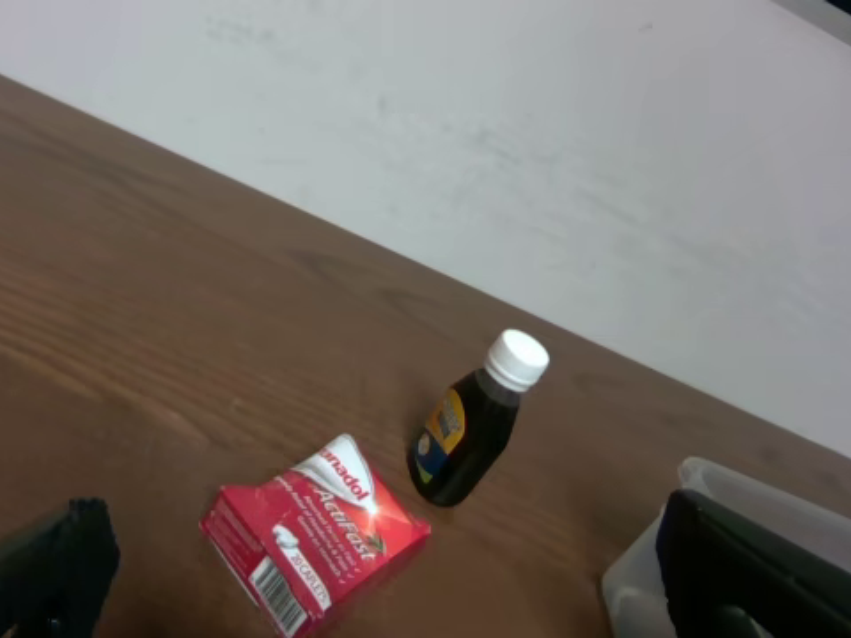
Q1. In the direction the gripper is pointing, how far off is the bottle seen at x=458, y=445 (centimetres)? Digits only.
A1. 19.0

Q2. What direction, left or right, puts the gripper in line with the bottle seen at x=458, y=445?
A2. right

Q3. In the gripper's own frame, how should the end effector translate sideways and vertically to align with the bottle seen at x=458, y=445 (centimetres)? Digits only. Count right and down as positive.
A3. [4.8, 13.4]

